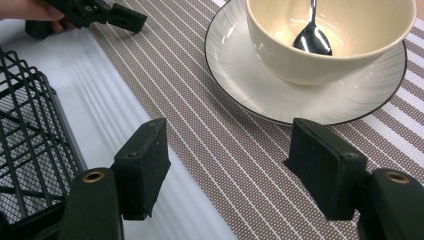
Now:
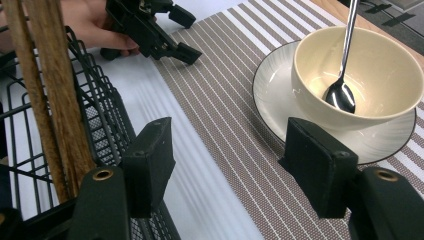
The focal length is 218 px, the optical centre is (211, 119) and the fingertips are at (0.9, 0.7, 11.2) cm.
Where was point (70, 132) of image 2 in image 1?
out of view
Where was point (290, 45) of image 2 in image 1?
out of view
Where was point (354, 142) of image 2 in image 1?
[335, 98]
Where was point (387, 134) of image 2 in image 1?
[372, 84]
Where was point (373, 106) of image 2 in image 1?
[354, 46]
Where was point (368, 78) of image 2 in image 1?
[344, 17]
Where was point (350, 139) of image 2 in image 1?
[330, 95]
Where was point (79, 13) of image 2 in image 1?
out of view
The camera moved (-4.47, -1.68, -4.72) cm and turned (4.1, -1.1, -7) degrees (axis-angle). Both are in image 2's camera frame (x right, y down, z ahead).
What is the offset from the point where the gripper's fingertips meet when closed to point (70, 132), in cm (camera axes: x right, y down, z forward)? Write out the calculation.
Same point in image 1: out of view, so can't triangulate
Depth by eye: about 11.1 cm
Right of the camera = (x - centre x) * depth / focal length = (70 - 211) * 11.1 / 218 = -7.2 cm
Down from the camera = (y - centre y) * depth / focal length = (132 - 119) * 11.1 / 218 = 0.7 cm
From the fingertips = (right, down, depth) - fingertips = (-7.2, 0.7, 11.1) - (0.9, 0.7, 11.2) = (-8.1, 0.0, -0.1) cm
Between the fingers? no
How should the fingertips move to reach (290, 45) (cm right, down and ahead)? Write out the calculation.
Same point in image 1: out of view, so can't triangulate
Depth by eye: about 29.4 cm
Right of the camera = (x - centre x) * depth / focal length = (290 - 211) * 29.4 / 218 = 10.7 cm
Down from the camera = (y - centre y) * depth / focal length = (45 - 119) * 29.4 / 218 = -10.0 cm
From the fingertips = (right, down, depth) - fingertips = (10.7, -10.0, 29.4) - (0.9, 0.7, 11.2) = (9.8, -10.7, 18.2) cm
Between the fingers? no
